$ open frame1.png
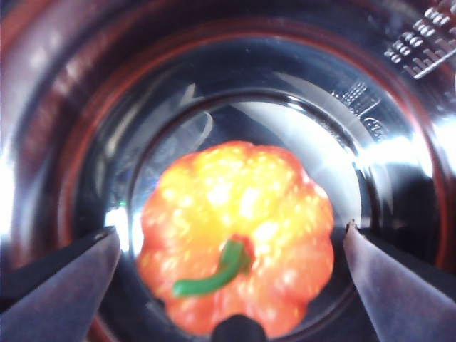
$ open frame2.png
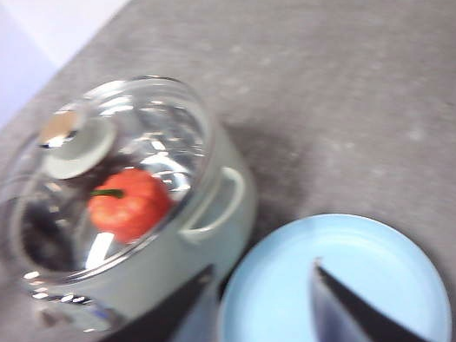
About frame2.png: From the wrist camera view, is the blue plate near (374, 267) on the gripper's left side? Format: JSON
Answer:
{"value": false}
